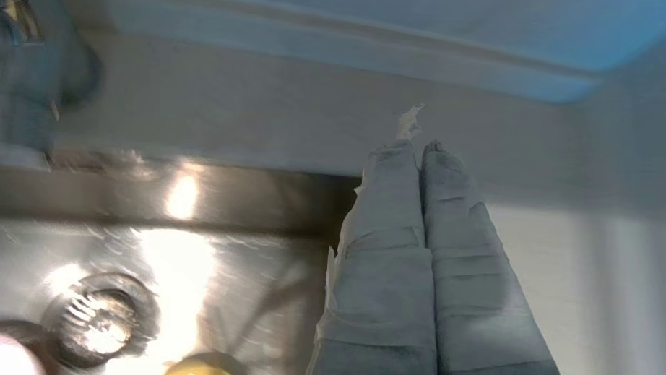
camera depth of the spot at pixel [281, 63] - 14.7 inches
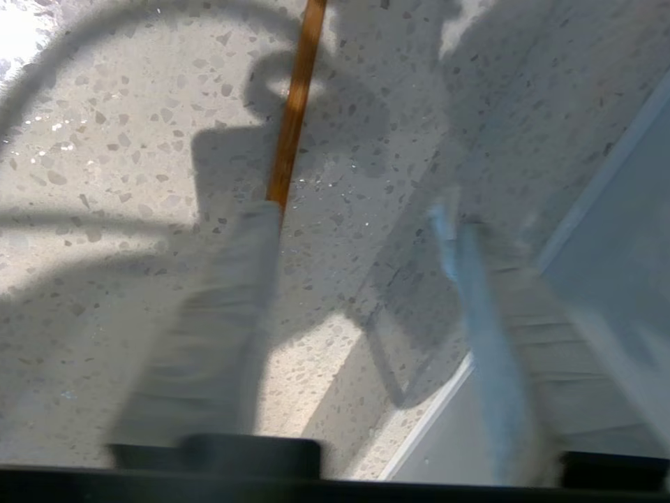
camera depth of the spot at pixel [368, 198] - 6.6 inches
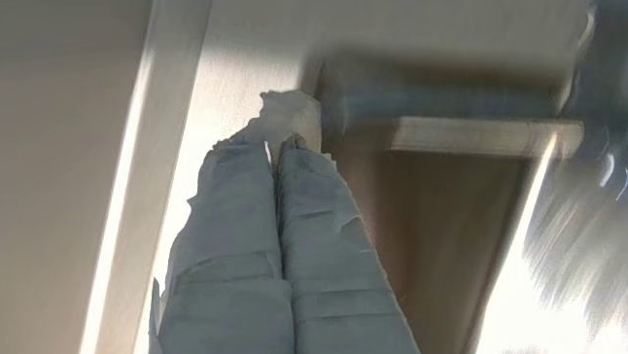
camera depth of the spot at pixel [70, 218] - 21.7 inches
